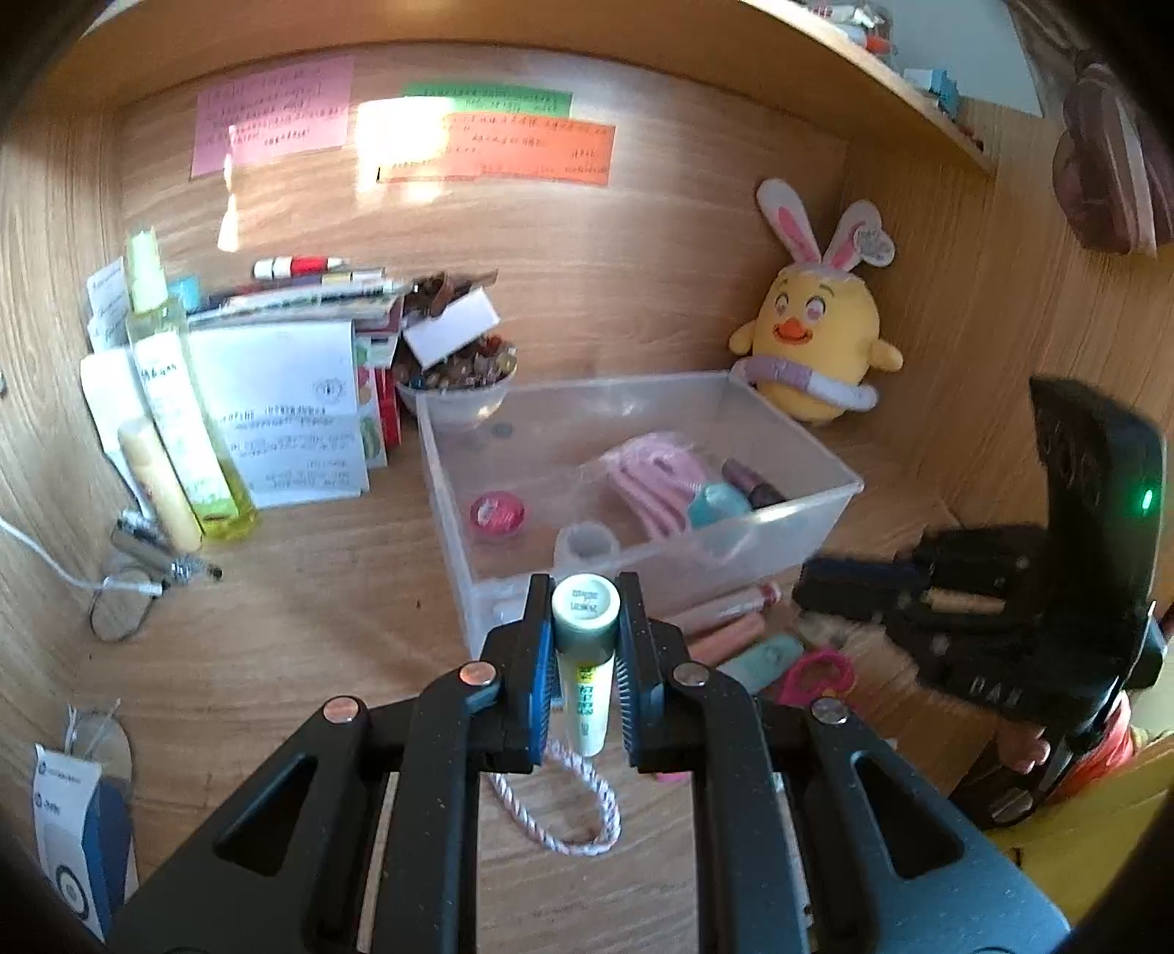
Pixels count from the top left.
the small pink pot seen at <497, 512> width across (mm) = 36
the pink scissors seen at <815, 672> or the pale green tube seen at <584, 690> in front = pale green tube
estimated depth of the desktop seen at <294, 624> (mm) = 210
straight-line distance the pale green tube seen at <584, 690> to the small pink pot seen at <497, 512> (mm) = 179
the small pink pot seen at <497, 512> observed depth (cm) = 28.4
